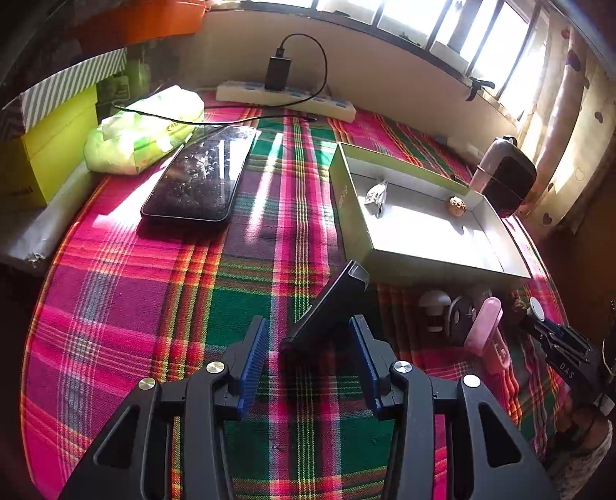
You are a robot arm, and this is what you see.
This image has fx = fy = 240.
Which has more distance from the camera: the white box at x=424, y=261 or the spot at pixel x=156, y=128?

the spot at pixel x=156, y=128

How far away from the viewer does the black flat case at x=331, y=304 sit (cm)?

approximately 12.9 centimetres

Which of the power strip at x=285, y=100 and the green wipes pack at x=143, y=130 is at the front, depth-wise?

the green wipes pack

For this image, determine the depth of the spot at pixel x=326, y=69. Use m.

approximately 0.388 metres

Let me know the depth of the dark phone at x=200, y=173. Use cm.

approximately 18.4 centimetres

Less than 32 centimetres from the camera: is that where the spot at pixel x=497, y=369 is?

yes

